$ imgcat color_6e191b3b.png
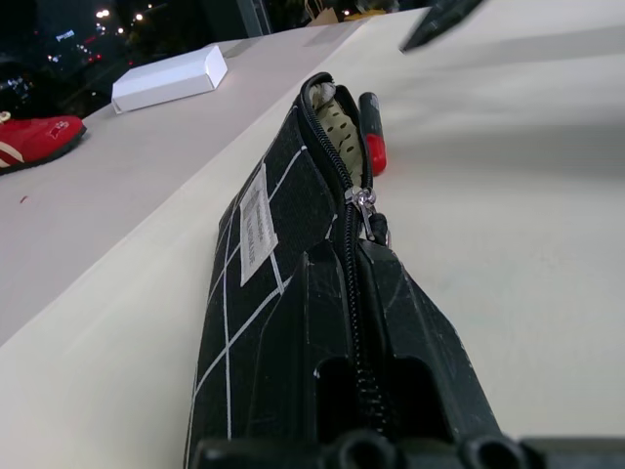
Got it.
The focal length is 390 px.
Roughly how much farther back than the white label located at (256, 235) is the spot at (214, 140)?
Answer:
24.3cm
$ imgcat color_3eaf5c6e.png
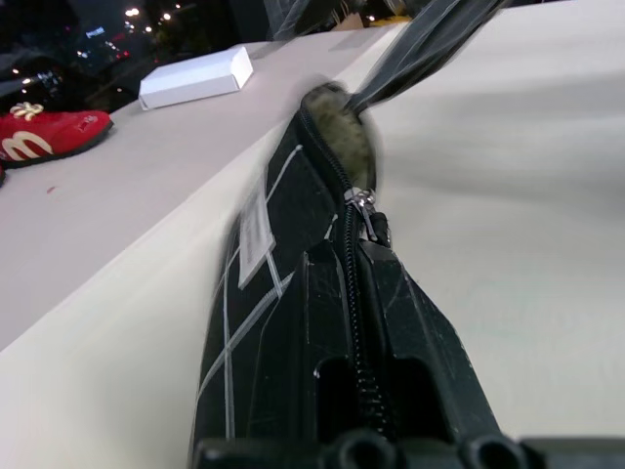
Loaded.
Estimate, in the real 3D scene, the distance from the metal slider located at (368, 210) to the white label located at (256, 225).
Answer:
6.4cm
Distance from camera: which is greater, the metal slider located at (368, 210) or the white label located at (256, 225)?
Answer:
the white label
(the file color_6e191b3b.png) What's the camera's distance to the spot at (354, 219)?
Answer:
10.7cm
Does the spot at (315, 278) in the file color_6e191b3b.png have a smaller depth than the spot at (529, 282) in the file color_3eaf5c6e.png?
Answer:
yep
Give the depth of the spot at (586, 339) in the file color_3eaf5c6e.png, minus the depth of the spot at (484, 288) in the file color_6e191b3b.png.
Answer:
-2.5cm
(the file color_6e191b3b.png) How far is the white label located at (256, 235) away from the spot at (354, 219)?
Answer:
6.8cm
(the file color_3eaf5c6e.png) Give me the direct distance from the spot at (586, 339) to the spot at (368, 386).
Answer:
13.5cm
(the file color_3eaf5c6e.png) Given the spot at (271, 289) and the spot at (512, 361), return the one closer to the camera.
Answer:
the spot at (271, 289)
